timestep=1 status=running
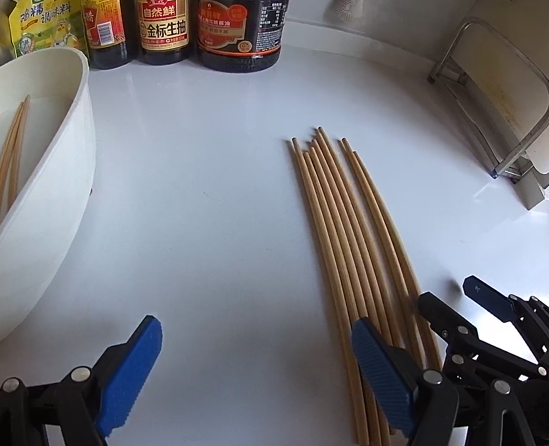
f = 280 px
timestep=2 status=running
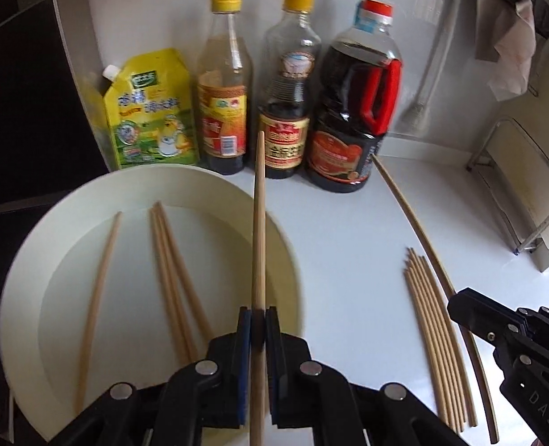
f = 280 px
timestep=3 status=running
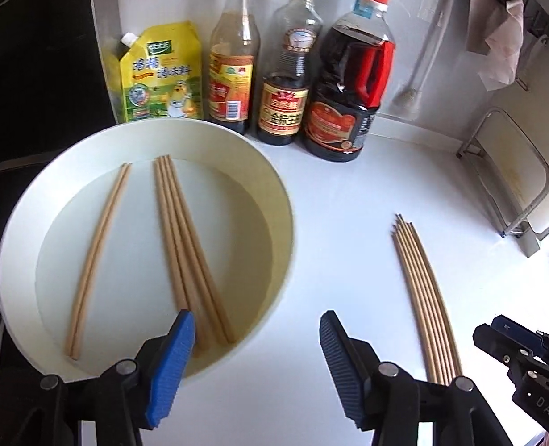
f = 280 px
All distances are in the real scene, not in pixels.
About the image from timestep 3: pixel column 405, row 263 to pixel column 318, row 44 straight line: 30.0 centimeters
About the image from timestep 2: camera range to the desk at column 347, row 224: 34.8 centimeters
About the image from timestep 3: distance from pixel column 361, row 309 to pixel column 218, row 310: 15.1 centimeters
